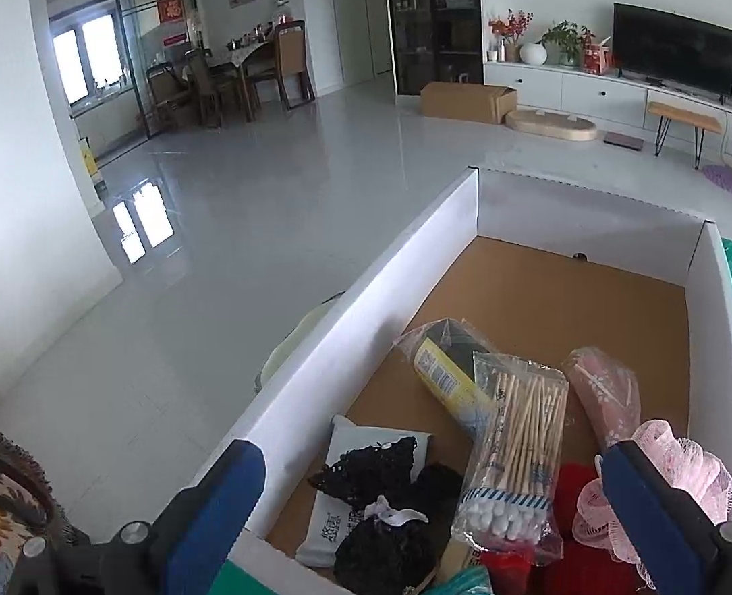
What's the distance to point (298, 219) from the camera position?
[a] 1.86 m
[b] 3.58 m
[a]
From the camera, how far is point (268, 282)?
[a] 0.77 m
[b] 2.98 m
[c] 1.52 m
[c]
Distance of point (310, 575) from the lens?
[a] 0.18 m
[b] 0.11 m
[a]
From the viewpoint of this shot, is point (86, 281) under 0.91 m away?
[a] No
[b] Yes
[a]
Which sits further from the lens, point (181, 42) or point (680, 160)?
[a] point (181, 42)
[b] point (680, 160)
[a]
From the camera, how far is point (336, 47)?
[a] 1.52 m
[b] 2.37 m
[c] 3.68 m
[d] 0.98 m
[c]
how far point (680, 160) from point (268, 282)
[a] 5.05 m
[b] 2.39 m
[b]
